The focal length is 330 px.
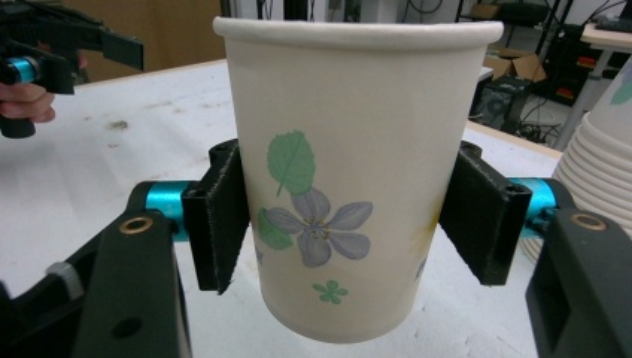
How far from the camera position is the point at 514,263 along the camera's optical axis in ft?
0.771

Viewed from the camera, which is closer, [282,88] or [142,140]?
[282,88]

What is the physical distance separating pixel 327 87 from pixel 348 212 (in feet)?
0.094

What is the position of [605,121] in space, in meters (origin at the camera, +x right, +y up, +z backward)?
(0.165, 0.032, -0.183)

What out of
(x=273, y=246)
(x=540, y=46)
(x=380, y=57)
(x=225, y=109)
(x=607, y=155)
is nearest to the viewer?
(x=380, y=57)

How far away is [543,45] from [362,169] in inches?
128.47

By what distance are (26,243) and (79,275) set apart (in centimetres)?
23.6

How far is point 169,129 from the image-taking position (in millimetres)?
393

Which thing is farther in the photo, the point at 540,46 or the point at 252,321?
the point at 540,46

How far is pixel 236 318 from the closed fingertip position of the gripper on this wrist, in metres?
0.125

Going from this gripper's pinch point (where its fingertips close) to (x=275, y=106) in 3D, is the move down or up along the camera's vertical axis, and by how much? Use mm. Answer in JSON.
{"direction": "up", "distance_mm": 21}

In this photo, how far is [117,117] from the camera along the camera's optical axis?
417mm

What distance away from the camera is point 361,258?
0.265 ft

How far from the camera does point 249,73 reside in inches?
2.66

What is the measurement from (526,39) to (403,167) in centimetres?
350.9

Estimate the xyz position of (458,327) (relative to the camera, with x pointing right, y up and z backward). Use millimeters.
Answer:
(85, -89, -192)

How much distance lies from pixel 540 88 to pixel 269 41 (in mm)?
3020

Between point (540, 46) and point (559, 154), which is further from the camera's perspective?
point (540, 46)

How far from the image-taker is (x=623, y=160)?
0.176 metres

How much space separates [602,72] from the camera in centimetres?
137.8

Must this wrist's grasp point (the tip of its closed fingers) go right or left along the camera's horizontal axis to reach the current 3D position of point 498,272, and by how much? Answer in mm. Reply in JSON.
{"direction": "right", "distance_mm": 36}

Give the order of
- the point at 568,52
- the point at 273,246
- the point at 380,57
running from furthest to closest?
1. the point at 568,52
2. the point at 273,246
3. the point at 380,57

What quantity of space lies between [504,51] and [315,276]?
3.061 metres

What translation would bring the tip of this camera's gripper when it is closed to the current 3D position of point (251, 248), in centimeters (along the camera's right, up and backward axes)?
(-5.6, -4.5, -12.6)

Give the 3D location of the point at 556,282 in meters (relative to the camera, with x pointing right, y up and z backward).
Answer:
(0.050, -0.021, -0.066)

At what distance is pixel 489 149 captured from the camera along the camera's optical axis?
377 millimetres

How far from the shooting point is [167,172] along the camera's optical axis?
1.039 feet
